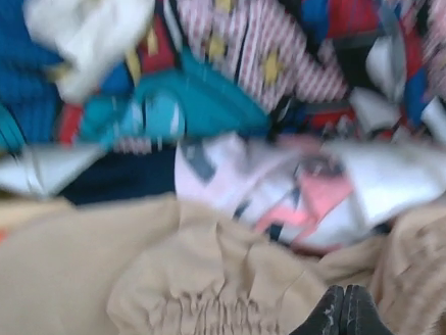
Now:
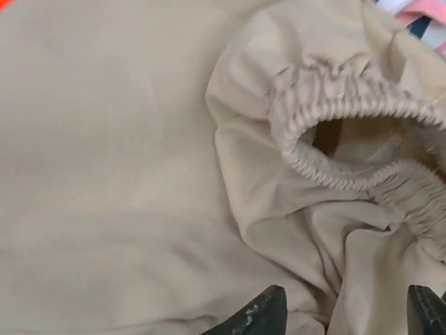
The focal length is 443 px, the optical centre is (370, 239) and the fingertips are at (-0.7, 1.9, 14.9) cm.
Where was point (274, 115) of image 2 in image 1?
out of view
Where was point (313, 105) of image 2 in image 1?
out of view
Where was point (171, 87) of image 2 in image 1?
[77, 314]
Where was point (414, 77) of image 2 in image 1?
[266, 278]
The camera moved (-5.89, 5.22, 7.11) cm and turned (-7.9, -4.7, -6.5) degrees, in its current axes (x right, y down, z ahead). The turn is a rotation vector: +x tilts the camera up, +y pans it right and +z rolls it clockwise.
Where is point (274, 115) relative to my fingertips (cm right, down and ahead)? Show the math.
Match in image 1: out of view, so can't triangulate
Estimated depth ≈ 15.4 cm
Right of the camera = (x - centre x) · depth / focal length = (274 - 370) · 15.4 / 443 = -3.3 cm
Down from the camera = (y - centre y) · depth / focal length = (115 - 239) · 15.4 / 443 = -4.3 cm
Offset = (right, down, depth) - fingertips = (-3.3, -4.3, 15.4) - (-0.7, 1.9, 14.9) = (-2.6, -6.2, 0.5) cm
Is that point where the fingertips would close? no
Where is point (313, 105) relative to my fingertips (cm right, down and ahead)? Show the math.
Match in image 1: out of view, so can't triangulate
Estimated depth ≈ 14.4 cm
Right of the camera = (x - centre x) · depth / focal length = (313 - 370) · 14.4 / 443 = -1.9 cm
Down from the camera = (y - centre y) · depth / focal length = (105 - 239) · 14.4 / 443 = -4.4 cm
Offset = (right, down, depth) - fingertips = (-1.9, -4.4, 14.4) - (-0.7, 1.9, 14.9) = (-1.2, -6.3, -0.5) cm
Is that point where the fingertips would close? no
